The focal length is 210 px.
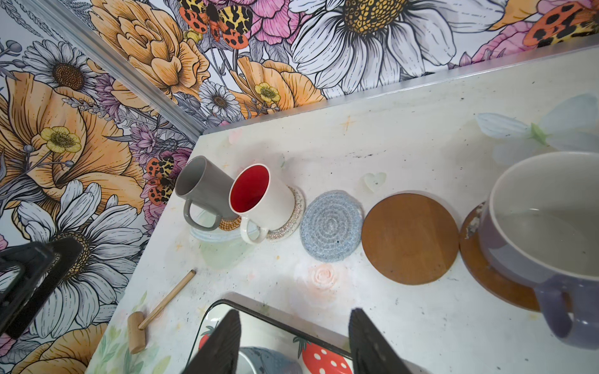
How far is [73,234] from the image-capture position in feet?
1.647

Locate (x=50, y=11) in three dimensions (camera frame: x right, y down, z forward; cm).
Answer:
(-54.8, -36.1, 47.9)

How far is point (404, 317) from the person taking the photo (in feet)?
0.792

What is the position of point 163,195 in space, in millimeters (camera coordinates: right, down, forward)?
(-441, 29, 681)

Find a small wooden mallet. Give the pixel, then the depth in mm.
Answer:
(140, 323), 424 mm

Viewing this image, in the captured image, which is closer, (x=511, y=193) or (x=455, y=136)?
(x=511, y=193)

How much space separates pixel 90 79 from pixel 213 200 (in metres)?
0.487

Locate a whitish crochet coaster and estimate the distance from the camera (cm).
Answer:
(296, 212), 37.4 cm

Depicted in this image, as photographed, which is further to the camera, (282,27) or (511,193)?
(282,27)

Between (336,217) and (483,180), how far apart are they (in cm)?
18.8

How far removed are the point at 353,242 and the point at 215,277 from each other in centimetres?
27.6

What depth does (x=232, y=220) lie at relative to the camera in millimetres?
447

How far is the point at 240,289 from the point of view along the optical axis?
36.5 cm

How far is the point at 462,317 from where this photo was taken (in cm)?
21.9

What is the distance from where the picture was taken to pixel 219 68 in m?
0.522

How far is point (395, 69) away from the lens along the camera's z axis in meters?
0.413

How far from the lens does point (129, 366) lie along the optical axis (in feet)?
1.336

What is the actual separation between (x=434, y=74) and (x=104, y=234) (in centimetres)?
83.1
